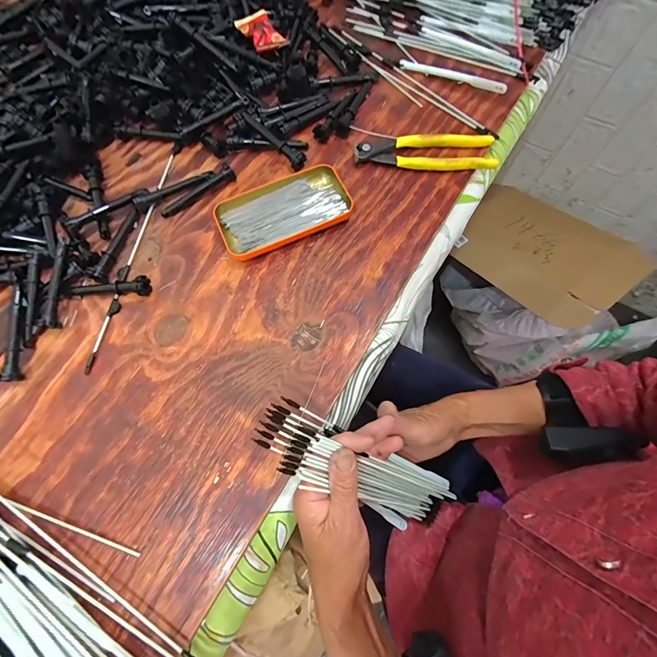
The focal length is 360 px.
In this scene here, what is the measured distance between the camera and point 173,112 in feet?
1.49

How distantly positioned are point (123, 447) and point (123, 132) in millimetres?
382

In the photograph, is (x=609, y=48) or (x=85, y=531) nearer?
(x=85, y=531)

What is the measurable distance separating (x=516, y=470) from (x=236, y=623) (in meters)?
0.33

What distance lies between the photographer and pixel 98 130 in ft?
1.44

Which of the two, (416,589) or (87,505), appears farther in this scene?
(416,589)

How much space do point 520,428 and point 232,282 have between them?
1.154ft

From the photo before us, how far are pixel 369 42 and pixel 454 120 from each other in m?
0.19

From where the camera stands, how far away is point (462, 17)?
0.51 metres

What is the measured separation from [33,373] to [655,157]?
1.24m

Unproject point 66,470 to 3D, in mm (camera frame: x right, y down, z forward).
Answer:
(-237, 128, 321)

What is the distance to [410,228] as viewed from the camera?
39.9 centimetres

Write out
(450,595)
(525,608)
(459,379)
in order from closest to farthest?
(525,608) < (450,595) < (459,379)

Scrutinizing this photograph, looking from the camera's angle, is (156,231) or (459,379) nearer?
(156,231)

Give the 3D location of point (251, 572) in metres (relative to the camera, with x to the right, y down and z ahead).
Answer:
(-0.066, 0.211, 0.308)

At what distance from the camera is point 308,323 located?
0.36 m

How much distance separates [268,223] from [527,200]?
93.6 cm

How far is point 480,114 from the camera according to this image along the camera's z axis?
463 millimetres

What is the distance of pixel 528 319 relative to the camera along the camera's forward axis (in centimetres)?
89.6

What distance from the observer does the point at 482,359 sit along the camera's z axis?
1062mm

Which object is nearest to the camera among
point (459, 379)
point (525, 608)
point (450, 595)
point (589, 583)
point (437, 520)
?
point (589, 583)

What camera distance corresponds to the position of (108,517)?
30.8cm

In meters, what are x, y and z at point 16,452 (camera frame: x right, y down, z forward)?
(-0.287, 0.114, 0.328)
